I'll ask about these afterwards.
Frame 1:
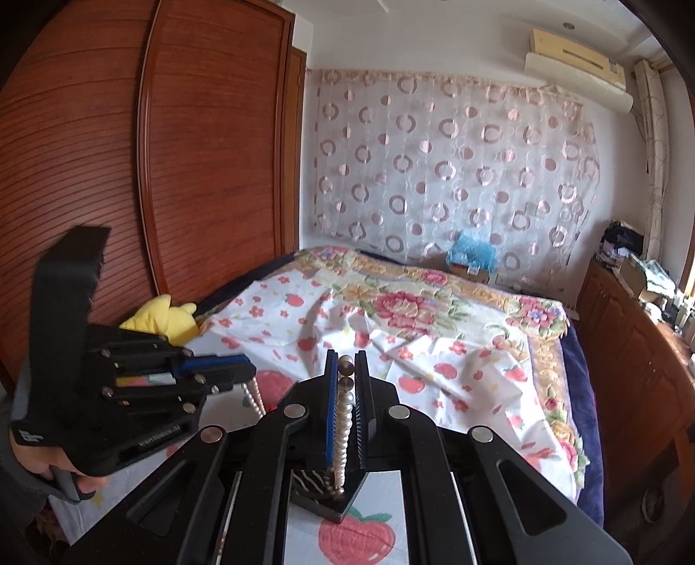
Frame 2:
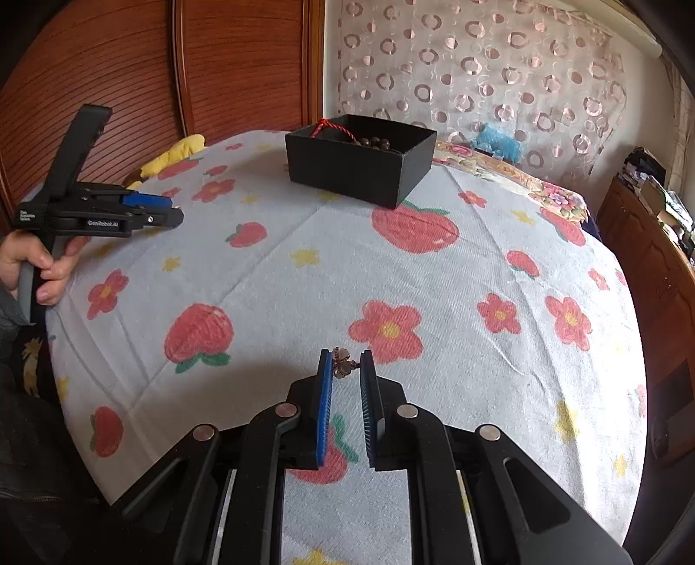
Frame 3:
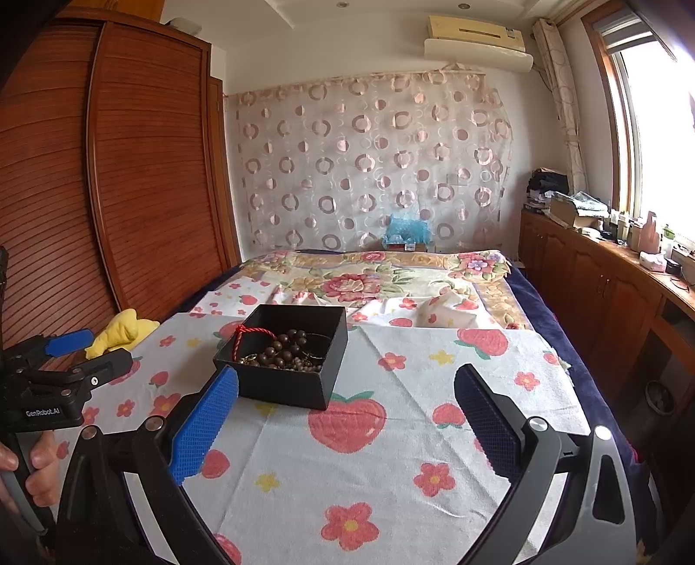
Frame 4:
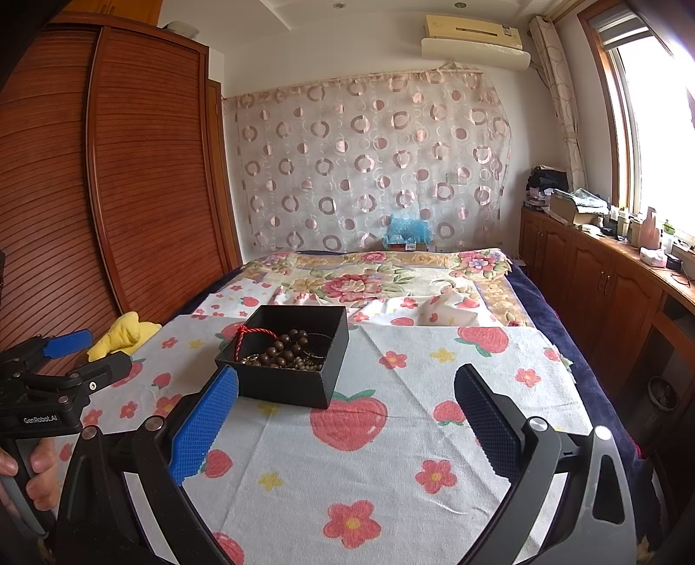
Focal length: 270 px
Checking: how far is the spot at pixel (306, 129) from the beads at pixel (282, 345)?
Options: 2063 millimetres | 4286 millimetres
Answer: 2063 millimetres
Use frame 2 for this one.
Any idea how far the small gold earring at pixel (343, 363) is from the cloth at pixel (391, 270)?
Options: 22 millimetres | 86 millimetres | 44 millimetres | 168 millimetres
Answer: 86 millimetres
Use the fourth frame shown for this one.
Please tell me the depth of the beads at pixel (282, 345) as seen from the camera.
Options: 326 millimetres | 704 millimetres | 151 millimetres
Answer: 326 millimetres
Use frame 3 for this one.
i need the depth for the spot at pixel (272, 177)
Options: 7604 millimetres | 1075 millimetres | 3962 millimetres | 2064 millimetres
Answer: 2064 millimetres
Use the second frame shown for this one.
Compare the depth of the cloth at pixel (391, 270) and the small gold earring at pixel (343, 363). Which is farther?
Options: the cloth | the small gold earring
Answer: the cloth
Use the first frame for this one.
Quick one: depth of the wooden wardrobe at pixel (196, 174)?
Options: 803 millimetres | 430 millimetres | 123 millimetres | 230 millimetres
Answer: 803 millimetres
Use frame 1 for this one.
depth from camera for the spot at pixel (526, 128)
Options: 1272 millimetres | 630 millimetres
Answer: 1272 millimetres
